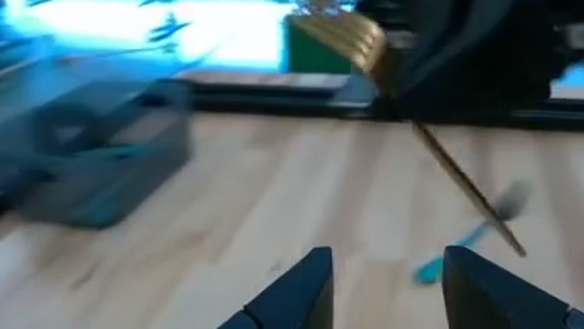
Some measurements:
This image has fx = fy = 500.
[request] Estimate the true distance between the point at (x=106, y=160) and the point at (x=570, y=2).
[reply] approximately 39.6 centimeters
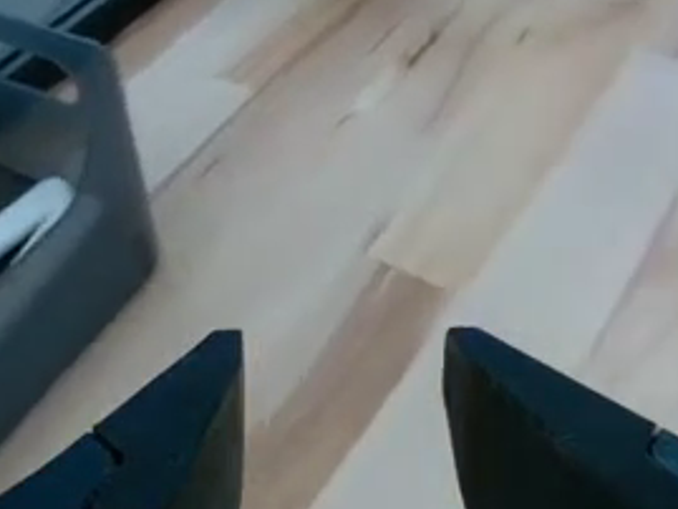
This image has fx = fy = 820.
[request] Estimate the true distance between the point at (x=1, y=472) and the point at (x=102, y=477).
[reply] approximately 21.2 centimeters
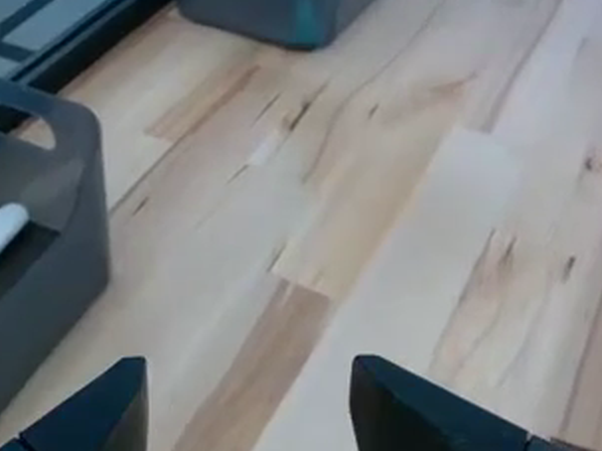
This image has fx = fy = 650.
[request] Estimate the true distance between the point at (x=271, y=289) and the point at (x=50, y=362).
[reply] approximately 10.5 centimeters
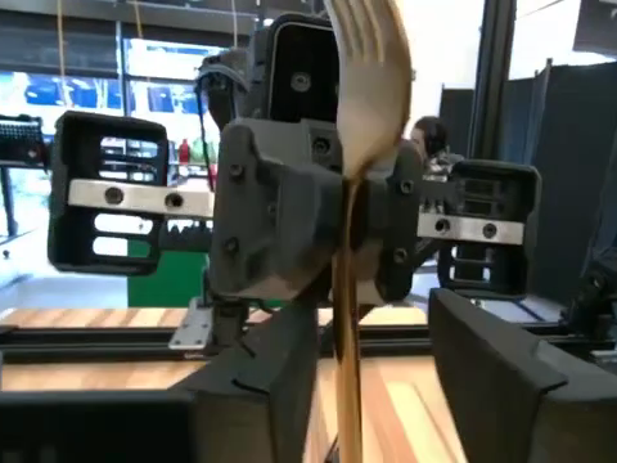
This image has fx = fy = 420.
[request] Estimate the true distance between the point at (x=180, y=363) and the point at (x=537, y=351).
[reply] approximately 59.9 centimeters
